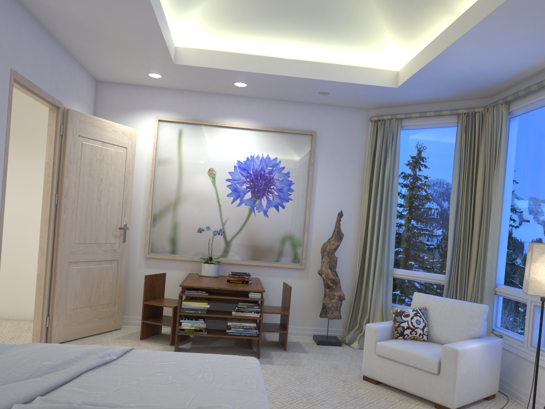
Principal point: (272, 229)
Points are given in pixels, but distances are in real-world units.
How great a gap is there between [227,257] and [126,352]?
2.71 meters

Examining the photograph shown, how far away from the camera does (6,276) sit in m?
4.80

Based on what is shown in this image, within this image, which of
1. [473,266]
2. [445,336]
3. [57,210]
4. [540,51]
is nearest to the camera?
[540,51]

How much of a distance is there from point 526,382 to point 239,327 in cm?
228

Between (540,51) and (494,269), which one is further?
(494,269)

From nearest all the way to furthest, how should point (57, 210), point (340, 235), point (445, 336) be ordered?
point (445, 336) → point (57, 210) → point (340, 235)

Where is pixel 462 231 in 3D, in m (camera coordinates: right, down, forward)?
(1.77, 0.02, 4.39)

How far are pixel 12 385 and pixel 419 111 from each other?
4.28 metres

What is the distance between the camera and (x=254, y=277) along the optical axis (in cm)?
500

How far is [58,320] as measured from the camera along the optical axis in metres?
4.05

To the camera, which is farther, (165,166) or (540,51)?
(165,166)

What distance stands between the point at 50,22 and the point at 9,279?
2680 millimetres

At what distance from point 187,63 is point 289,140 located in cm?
139

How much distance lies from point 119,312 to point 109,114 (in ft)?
6.65

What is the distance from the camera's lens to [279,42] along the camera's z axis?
4.16 m

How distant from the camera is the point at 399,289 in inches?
190

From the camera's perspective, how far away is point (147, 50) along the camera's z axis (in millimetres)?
3810

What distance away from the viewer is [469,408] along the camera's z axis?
3341 mm

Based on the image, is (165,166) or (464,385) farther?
(165,166)

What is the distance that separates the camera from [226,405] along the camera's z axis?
1.61 metres

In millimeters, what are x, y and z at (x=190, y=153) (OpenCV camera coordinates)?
(-859, -796, 4925)

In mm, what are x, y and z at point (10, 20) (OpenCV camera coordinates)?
(-1661, -1326, 2987)

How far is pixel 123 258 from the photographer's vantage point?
4708 millimetres
